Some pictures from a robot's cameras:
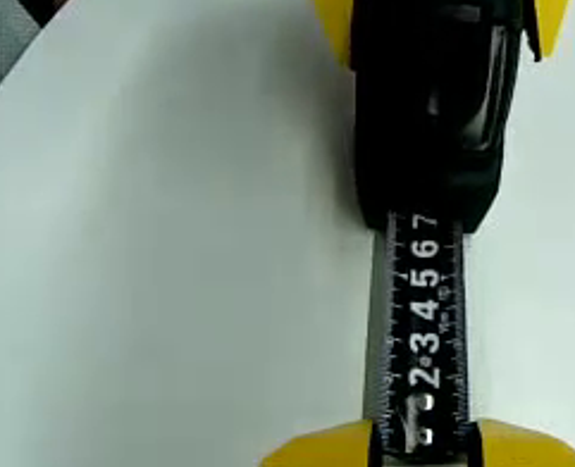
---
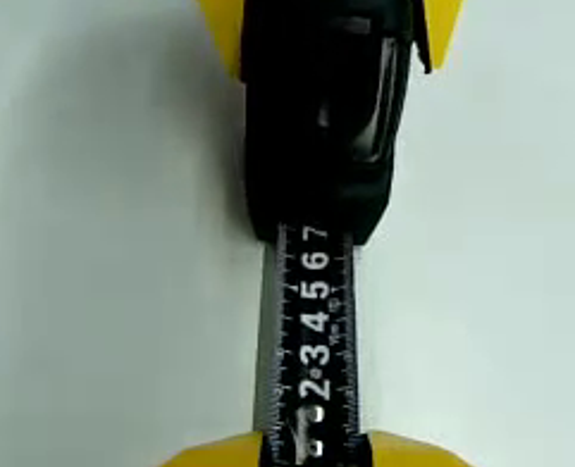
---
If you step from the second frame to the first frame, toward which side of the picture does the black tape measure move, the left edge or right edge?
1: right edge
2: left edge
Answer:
1
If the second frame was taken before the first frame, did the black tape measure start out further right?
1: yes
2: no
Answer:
2
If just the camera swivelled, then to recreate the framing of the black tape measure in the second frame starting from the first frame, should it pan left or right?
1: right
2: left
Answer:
1
